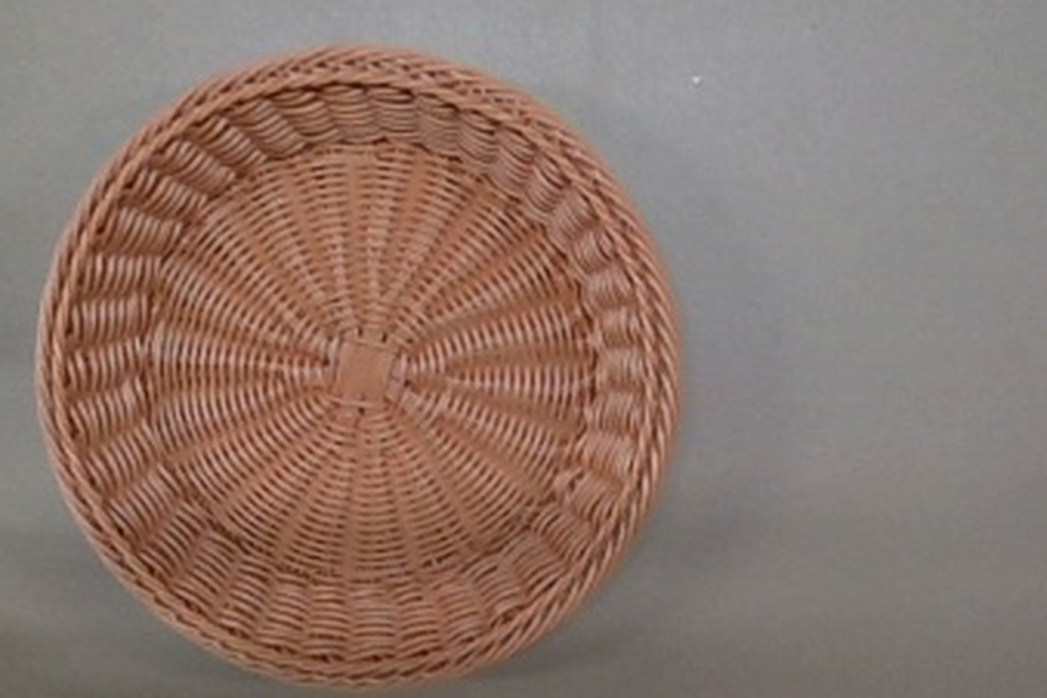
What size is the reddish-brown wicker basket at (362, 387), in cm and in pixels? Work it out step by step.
Real span ≈ 29.0 cm
Opposite edges: (46, 419), (670, 315)
Span in the image = √((670 - 46)² + (419 - 315)²) = 633 px
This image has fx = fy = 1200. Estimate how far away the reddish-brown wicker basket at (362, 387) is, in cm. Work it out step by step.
Distance = focal length · real span / span in the image = 1200 · 29.0 / 633 = 55.0 cm
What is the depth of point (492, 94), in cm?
52.9
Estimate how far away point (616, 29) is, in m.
0.575
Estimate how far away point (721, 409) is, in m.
0.605
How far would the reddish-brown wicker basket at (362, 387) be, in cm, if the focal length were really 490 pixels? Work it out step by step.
Distance = focal length · real span / span in the image = 490 · 29.0 / 633 = 22.4 cm
